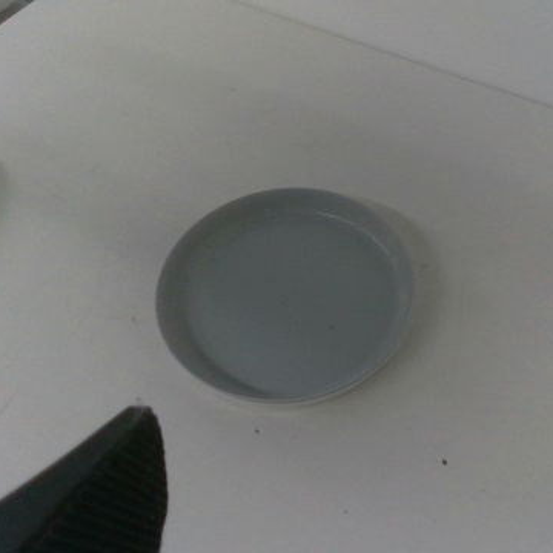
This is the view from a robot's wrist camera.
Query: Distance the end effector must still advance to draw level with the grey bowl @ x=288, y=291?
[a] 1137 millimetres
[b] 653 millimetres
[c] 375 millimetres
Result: [c]
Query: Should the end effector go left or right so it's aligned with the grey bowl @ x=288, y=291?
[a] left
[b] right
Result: [a]
